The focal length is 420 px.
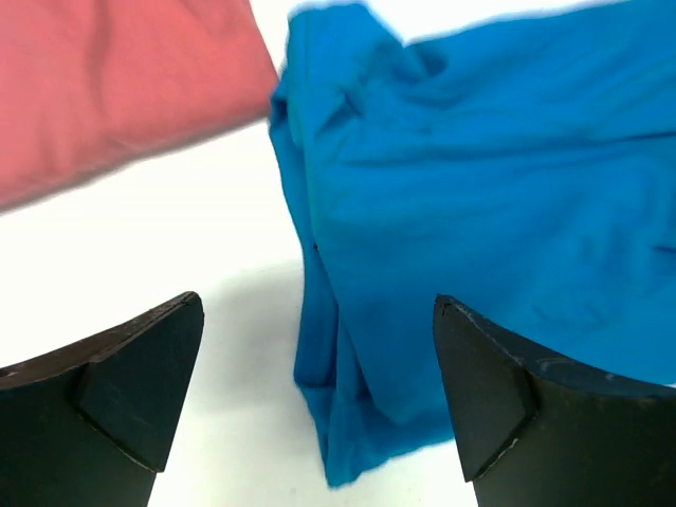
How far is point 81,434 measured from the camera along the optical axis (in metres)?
0.078

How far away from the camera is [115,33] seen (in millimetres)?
188

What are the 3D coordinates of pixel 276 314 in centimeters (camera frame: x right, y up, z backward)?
(-3.5, -3.5, -23.6)

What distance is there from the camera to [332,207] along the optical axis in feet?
0.631

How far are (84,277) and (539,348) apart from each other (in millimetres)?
237

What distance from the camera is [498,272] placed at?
0.214 metres

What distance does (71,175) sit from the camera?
21.2 cm

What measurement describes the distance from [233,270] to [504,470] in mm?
178

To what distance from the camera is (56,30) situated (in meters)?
0.183

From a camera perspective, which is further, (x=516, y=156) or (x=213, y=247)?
(x=213, y=247)

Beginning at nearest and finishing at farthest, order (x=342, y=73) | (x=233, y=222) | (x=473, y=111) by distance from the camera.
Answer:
(x=342, y=73), (x=473, y=111), (x=233, y=222)

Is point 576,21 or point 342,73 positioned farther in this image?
point 576,21

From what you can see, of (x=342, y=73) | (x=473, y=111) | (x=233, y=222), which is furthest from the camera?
(x=233, y=222)

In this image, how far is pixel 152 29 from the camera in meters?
0.191

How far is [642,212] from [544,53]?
0.097m

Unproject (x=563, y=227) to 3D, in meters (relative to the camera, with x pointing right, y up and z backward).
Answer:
(0.116, 0.014, -0.214)

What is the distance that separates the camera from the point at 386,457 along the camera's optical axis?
9.10 inches

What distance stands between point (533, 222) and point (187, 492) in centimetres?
25.4

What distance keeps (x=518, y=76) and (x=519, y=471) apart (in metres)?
0.195

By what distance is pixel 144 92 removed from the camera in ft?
0.632

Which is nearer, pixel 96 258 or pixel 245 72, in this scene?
pixel 245 72

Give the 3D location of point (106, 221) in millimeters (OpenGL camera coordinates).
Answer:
(-131, 18, -230)

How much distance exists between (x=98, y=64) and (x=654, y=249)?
293 mm
